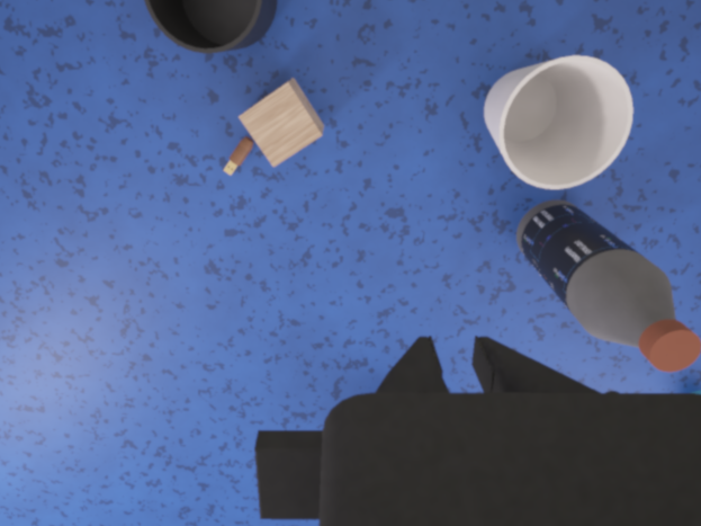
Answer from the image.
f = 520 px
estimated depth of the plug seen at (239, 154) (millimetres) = 457
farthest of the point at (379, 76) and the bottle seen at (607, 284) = point at (379, 76)
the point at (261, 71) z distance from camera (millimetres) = 442
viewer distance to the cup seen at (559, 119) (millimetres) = 449
